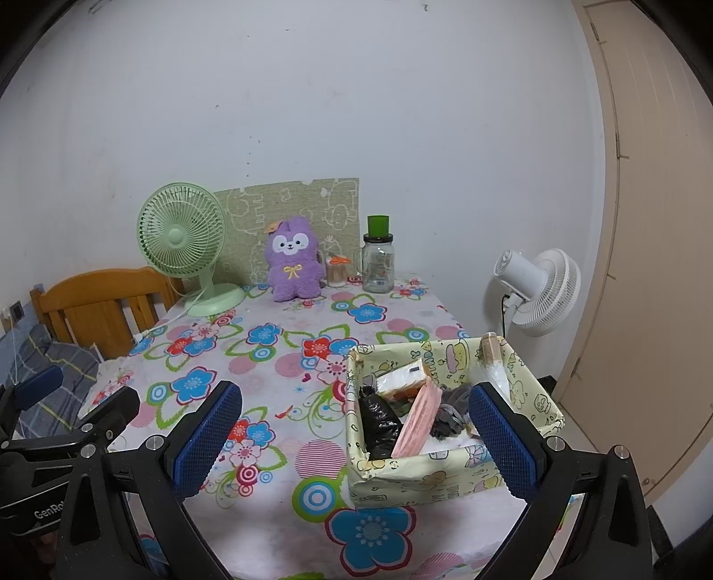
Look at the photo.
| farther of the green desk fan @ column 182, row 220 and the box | The green desk fan. |
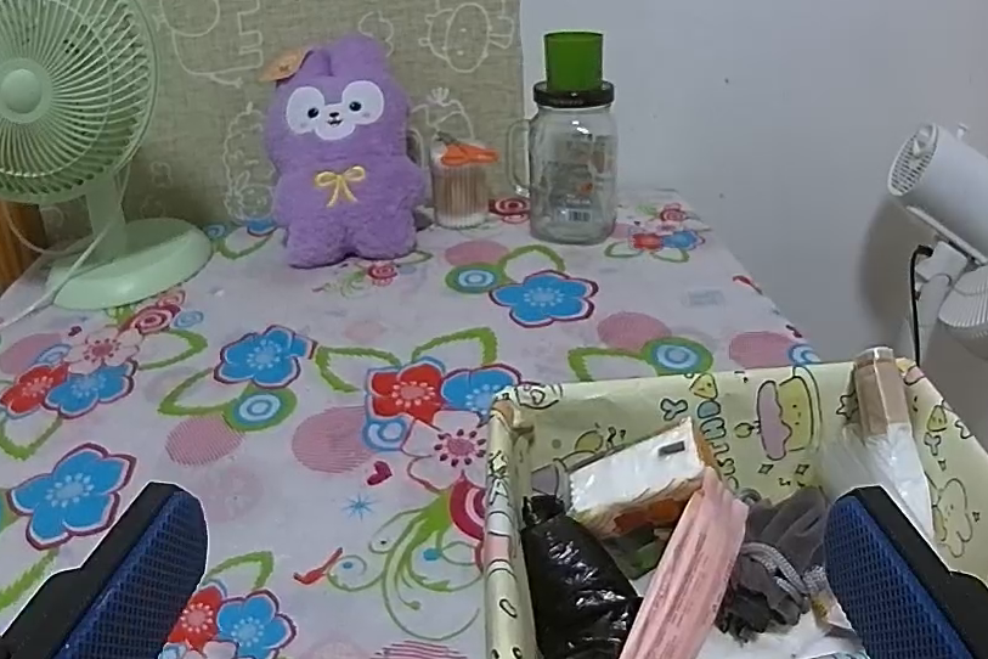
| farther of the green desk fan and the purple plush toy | The purple plush toy. |
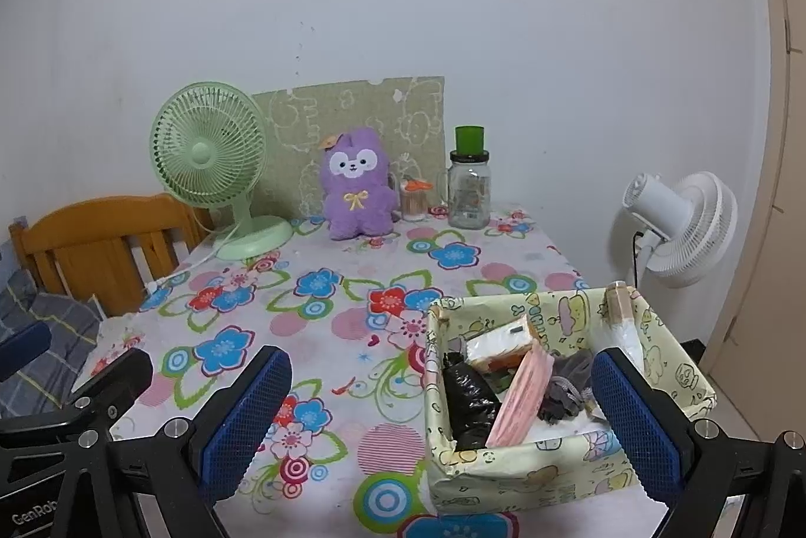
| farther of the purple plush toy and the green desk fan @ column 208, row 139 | The purple plush toy. |
